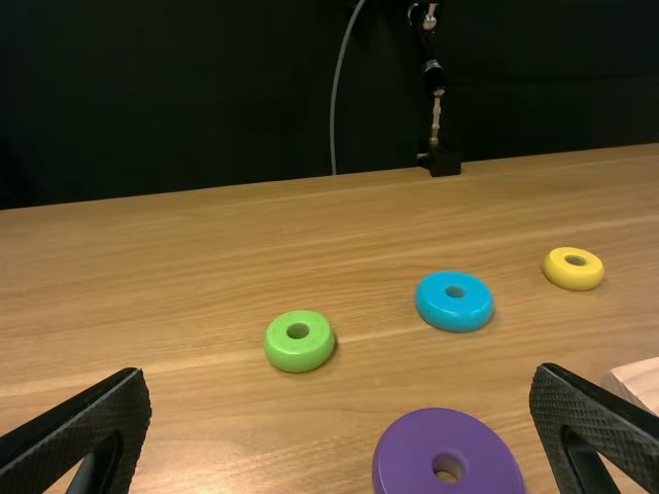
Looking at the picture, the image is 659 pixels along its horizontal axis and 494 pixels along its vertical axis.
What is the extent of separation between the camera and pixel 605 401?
0.067 metres

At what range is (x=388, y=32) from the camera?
62.6 cm

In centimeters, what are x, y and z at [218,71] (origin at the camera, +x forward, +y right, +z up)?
(62.1, -17.7, 26.9)

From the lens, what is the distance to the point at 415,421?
0.755ft

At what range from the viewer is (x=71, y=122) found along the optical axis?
62.3 centimetres

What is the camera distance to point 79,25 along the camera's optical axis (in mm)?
562

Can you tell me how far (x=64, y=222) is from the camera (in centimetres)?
51.1

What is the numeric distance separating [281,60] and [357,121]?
159mm

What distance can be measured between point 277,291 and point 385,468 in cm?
19.8

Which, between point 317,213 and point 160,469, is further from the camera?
point 317,213

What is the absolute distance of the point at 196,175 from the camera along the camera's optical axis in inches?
27.41

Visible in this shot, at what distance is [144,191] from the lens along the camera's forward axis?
0.696 m

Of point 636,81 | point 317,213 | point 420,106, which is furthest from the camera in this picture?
point 636,81

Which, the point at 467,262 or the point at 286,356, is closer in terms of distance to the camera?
the point at 286,356

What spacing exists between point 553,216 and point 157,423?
1.504 feet

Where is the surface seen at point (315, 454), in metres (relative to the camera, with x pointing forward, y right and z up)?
(0.234, -0.010, -0.122)

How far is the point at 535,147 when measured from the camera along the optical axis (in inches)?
30.64

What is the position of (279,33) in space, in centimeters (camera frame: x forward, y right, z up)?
(60.8, -8.1, 32.2)

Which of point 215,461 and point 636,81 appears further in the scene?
point 636,81

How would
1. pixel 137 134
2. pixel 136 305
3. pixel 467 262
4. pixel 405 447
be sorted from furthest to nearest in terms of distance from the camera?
pixel 137 134 > pixel 467 262 > pixel 136 305 > pixel 405 447

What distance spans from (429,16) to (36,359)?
536 mm

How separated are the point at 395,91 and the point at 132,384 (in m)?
0.678

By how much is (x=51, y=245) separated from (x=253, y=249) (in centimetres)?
24.1
